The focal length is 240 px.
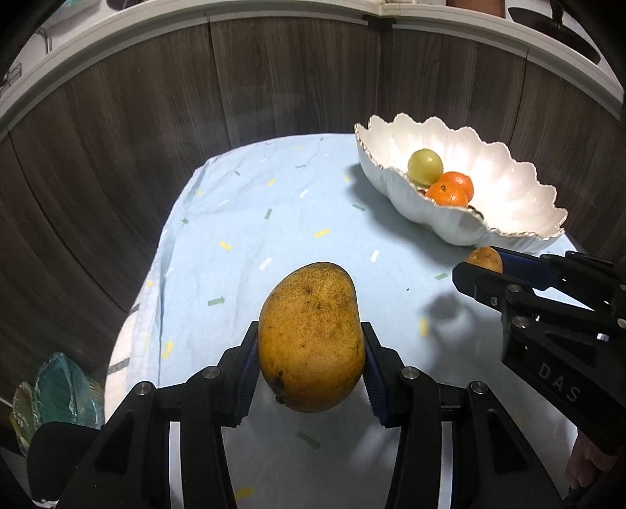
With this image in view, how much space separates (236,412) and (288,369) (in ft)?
0.083

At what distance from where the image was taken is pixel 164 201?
1.298ft

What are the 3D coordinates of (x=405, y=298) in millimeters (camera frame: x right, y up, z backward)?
(75, -26, -178)

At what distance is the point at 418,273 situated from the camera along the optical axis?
194 mm

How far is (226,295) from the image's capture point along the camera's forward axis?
0.183 meters

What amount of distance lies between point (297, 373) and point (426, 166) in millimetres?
269

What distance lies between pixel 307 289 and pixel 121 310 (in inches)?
23.04

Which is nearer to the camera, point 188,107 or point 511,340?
point 511,340

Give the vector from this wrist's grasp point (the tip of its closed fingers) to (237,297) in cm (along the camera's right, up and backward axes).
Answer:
(-5.7, 1.0, -5.2)

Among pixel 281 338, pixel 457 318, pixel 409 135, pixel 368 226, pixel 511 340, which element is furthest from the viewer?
pixel 409 135

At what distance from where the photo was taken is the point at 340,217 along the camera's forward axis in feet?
0.798

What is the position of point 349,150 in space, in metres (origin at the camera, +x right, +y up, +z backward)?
(0.063, 0.188, -0.356)

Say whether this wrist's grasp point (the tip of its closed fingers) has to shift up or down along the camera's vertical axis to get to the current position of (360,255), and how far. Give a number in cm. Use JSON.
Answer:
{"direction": "up", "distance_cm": 4.4}

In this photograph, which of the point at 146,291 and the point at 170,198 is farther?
the point at 170,198

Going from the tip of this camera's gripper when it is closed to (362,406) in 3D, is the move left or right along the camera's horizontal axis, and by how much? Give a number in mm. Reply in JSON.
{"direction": "right", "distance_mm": 33}

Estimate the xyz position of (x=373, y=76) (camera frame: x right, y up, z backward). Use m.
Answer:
(0.169, 0.512, -0.484)

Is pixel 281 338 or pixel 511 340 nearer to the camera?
pixel 511 340

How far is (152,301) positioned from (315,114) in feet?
1.684

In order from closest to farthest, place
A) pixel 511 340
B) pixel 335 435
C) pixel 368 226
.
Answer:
pixel 511 340, pixel 335 435, pixel 368 226

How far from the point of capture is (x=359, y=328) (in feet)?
0.333

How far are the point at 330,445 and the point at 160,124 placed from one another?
0.476 metres

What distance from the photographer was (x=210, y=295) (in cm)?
18.3

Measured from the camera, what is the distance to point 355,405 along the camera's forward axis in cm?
12.8

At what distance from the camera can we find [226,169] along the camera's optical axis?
320 mm

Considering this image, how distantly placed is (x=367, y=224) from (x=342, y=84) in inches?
17.93

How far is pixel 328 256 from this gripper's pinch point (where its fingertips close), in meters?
0.091

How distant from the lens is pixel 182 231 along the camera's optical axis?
229 mm
